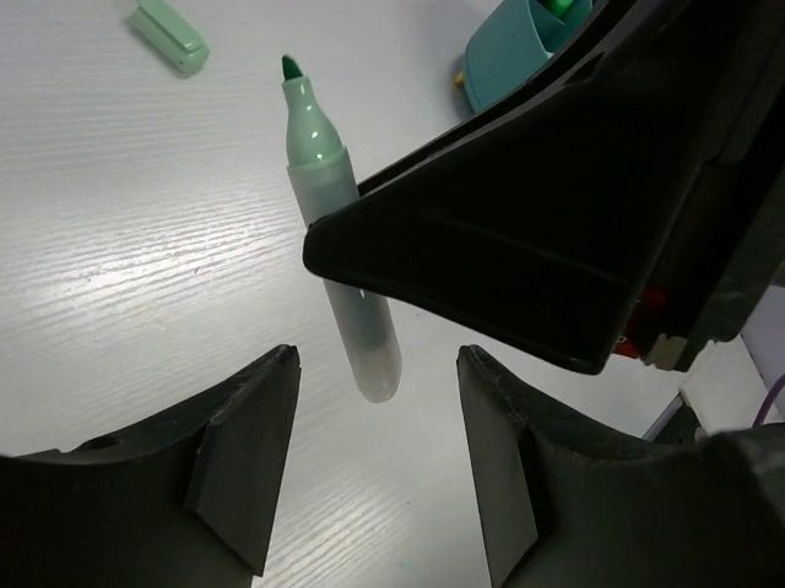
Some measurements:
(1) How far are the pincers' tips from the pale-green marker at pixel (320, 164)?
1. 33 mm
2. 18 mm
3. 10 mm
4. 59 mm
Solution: 4
